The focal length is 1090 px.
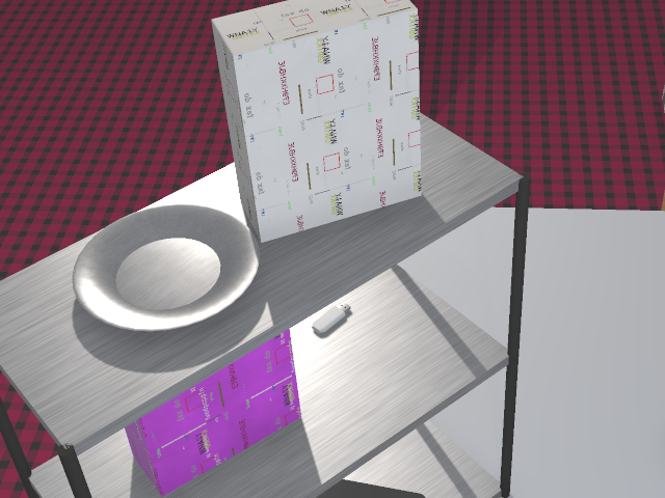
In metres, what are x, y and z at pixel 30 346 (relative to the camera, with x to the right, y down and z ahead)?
(-0.251, 0.081, 0.906)

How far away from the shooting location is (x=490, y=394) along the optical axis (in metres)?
1.482

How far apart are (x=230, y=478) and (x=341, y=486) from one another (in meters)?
0.300

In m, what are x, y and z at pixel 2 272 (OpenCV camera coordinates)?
(-0.861, 0.061, 2.839)

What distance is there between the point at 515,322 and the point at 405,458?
32.7 centimetres

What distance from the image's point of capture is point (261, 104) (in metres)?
0.889

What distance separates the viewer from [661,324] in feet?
5.109

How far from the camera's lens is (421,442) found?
1412 millimetres

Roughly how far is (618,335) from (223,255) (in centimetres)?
77.7

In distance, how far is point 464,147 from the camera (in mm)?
1068

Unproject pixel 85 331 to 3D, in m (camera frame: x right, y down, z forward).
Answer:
(-0.207, 0.069, 0.914)

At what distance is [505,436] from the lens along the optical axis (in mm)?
1278

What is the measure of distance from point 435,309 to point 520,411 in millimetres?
288

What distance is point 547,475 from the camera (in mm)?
1377

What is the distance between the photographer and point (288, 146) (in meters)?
0.926

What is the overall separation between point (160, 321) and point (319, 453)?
28.5 centimetres

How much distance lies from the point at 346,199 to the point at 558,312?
693mm

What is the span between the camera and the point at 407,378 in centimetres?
117.4
